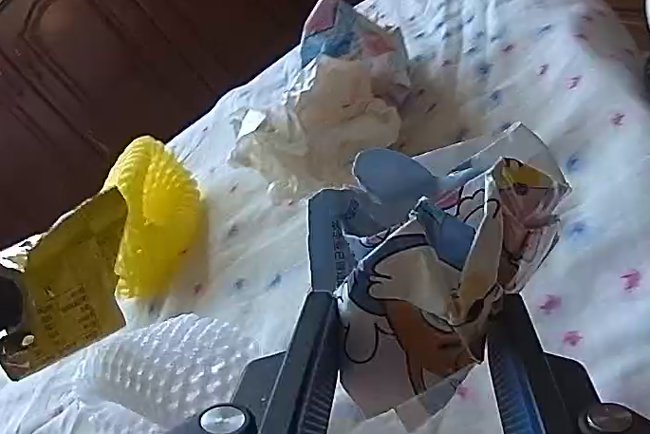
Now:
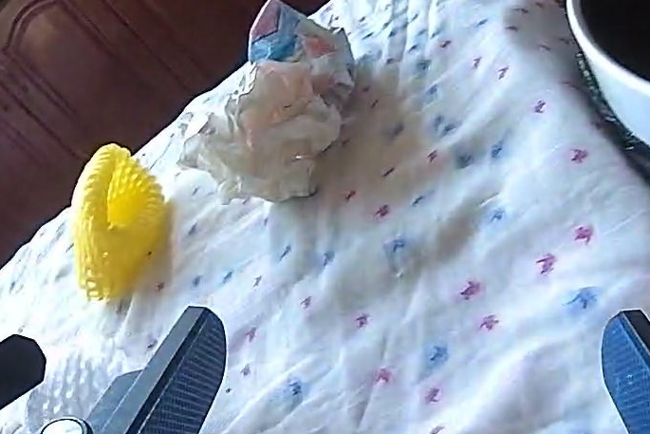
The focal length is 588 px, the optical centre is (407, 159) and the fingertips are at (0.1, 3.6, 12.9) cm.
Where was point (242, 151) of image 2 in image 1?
[302, 151]
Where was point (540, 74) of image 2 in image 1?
[616, 86]
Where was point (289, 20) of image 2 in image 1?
[346, 16]
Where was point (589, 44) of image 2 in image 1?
out of view
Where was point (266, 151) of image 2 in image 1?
[324, 152]
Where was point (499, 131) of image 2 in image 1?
[576, 142]
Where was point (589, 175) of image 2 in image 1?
out of view
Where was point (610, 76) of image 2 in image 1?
out of view
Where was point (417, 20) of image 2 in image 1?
[474, 22]
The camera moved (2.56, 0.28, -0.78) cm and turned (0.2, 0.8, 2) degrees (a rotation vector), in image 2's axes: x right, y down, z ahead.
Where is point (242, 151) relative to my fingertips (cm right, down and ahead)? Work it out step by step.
Same point in image 1: (302, 151)
Lens distortion: too large to triangulate
Depth: about 26.2 cm
Right of the camera: about -7.5 cm
Down from the camera: about -0.3 cm
From the fingertips = (right, down, depth) - fingertips = (-7.5, -0.3, 26.2) - (0.1, 3.6, 12.9) = (-7.6, -3.9, 13.3) cm
Would closing now pinch that exact spot? no
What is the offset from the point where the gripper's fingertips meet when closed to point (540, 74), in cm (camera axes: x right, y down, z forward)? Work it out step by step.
Same point in image 1: (616, 86)
Lens distortion: too large to triangulate
Depth: about 23.4 cm
Right of the camera = (x - centre x) * depth / focal length = (540 - 407) * 23.4 / 588 = 5.3 cm
Down from the camera = (y - centre y) * depth / focal length = (74 - 159) * 23.4 / 588 = -3.4 cm
From the fingertips = (right, down, depth) - fingertips = (5.3, -3.4, 23.4) - (0.1, 3.6, 12.9) = (5.2, -7.0, 10.5) cm
Would closing now pinch that exact spot? no
